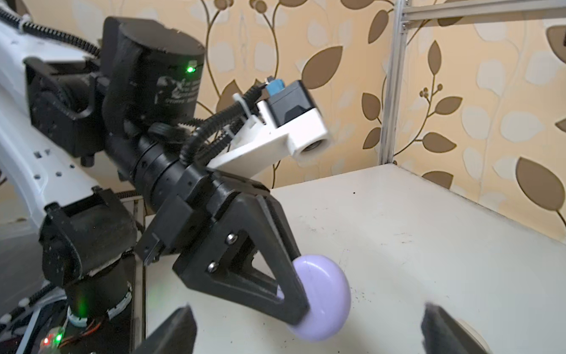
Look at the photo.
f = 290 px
- Estimate the distance from the camera to pixel (x=18, y=158). Report lengths in inches. Number only.
= 13.4
- Tell me how far it is between pixel (x=528, y=274) and pixel (x=467, y=265). Report lengths in inches. Number only.
= 3.7
- Is pixel (x=7, y=40) farther from the camera than pixel (x=446, y=165), or is it the other way around?
= pixel (x=446, y=165)
